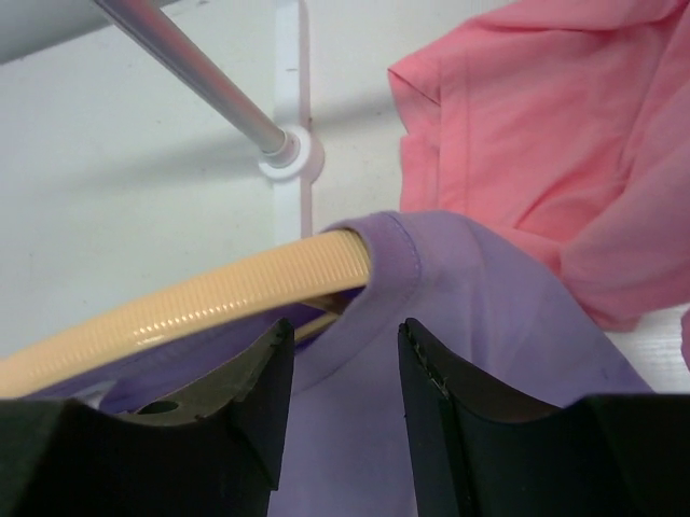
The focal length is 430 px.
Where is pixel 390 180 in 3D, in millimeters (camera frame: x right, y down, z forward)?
(35, -71, 369)

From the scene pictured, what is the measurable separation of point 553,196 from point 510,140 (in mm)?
56

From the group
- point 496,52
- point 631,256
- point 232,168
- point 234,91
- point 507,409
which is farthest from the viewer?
point 232,168

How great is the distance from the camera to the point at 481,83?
0.345 meters

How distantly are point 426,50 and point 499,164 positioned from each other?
13.2 cm

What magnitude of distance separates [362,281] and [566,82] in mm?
283

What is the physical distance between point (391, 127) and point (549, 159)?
0.136 m

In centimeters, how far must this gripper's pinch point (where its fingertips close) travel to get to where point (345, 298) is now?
1.2

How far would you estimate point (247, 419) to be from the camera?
78mm

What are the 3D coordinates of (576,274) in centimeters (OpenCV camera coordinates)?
(12.5, 0.7, 23.4)

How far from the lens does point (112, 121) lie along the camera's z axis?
1.702 feet

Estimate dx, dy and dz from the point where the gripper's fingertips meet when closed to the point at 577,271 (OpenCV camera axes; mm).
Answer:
(127, -18, 84)

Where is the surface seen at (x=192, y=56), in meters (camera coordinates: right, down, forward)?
(-0.097, -0.126, 0.257)

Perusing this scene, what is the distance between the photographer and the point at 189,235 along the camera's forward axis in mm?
437

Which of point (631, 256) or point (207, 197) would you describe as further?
point (207, 197)

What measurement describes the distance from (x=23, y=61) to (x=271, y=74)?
0.448 metres

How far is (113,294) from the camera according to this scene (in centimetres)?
45.9

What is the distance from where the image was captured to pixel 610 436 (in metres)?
0.033

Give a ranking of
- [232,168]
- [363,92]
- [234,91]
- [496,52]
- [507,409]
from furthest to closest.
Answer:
[232,168] > [363,92] > [496,52] > [234,91] > [507,409]

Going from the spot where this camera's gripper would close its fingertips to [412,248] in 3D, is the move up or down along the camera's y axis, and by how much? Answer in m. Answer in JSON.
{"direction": "up", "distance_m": 0.028}

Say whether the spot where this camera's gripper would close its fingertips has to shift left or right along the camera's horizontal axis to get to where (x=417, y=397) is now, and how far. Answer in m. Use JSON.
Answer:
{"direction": "right", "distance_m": 0.018}

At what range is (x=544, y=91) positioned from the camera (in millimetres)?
326

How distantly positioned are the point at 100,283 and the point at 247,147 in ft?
0.745

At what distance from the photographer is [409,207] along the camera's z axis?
35.6 cm

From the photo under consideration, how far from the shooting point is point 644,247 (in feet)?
0.600

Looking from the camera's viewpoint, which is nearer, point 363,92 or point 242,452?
point 242,452

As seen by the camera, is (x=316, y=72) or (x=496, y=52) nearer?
(x=496, y=52)
